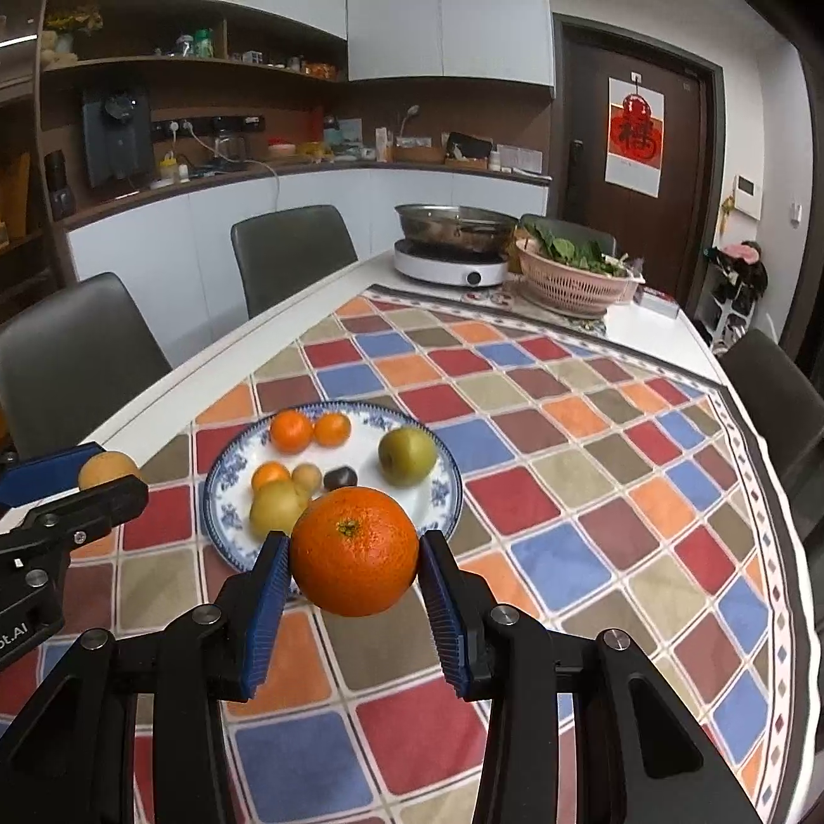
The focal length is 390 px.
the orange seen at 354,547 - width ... 1.5in
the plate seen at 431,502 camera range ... 12.1in
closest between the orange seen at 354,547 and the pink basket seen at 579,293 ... the orange
